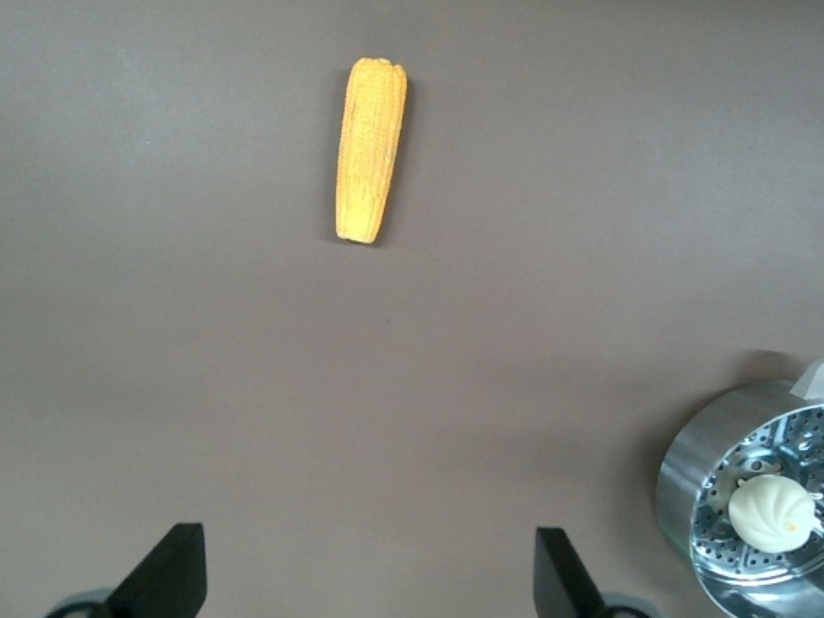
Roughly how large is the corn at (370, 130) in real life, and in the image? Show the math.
Physical size ≈ 15.2 cm
Opposite edges: (355, 240), (380, 59)
Size in the image = √((380 − 355)² + (240 − 59)²) = 183 px
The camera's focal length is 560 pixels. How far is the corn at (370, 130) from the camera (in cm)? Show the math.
Depth = focal length × physical size / size in the image = 560 × 15.2 / 183 = 46.5 cm
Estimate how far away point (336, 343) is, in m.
0.557
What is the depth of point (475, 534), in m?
0.604
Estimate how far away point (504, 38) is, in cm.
49.9
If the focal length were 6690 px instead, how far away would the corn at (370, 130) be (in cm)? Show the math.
Depth = focal length × physical size / size in the image = 6690 × 15.2 / 183 = 555.7 cm
